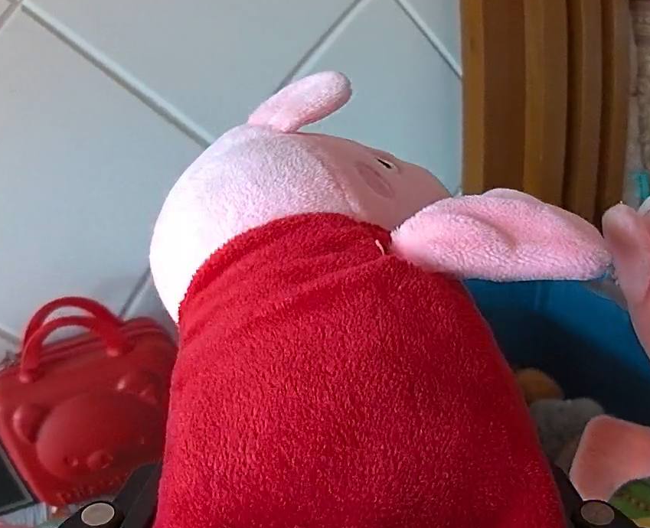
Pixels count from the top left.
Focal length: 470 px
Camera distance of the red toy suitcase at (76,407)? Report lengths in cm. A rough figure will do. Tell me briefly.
About 55 cm.
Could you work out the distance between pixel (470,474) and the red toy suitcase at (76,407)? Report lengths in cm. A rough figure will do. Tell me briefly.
approx 62 cm
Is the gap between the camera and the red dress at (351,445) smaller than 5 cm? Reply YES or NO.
NO
